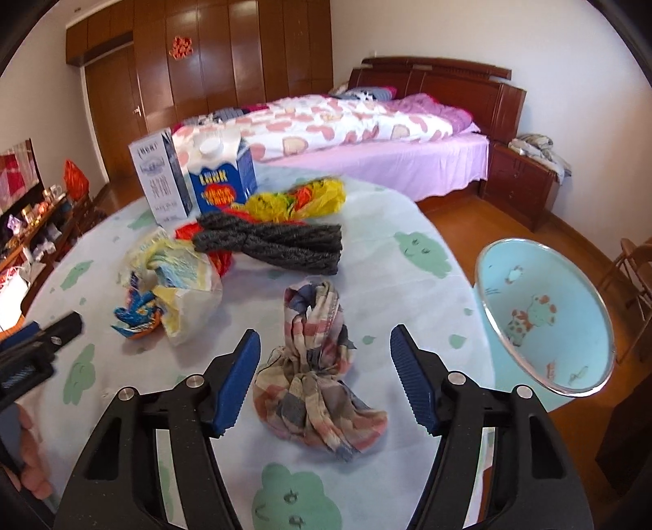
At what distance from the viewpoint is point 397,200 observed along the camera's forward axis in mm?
288

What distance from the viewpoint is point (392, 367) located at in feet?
0.476

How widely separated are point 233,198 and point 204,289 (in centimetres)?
18.0

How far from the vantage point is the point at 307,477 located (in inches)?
3.82

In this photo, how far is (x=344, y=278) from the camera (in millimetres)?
209

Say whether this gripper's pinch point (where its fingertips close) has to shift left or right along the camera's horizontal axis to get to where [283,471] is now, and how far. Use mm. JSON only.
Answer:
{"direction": "left", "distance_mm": 22}

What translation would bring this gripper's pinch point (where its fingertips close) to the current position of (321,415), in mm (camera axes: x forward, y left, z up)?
(-25, 2, -33)

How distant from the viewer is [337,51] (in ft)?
8.647

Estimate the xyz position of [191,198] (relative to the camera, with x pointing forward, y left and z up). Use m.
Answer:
(0.356, 0.211, 0.111)

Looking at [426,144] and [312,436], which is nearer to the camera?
[312,436]

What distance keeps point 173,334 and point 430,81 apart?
2.482 meters

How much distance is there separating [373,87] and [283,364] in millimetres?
2682

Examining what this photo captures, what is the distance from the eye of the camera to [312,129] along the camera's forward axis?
0.942 m

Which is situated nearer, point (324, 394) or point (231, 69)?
point (324, 394)

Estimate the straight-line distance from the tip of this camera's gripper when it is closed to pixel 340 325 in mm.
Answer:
12

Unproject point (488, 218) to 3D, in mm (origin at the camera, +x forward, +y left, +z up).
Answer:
(1402, -1111, 327)

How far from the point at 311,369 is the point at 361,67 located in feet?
10.774

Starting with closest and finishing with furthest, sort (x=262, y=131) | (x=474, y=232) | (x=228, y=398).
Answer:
(x=228, y=398) < (x=262, y=131) < (x=474, y=232)

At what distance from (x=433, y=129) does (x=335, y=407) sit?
144.2 centimetres

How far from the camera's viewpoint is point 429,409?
0.064 meters

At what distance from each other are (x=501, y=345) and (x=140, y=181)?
1.475 ft

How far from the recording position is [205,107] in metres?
2.458

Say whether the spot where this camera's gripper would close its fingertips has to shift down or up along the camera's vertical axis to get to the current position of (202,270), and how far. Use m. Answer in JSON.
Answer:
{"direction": "up", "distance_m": 0.034}

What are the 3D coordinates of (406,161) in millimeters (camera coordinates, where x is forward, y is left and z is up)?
(1086, -402, 507)

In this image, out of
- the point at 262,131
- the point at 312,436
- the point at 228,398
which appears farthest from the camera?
the point at 262,131

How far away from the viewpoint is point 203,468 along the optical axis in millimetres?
40

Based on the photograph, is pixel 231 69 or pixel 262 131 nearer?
pixel 262 131
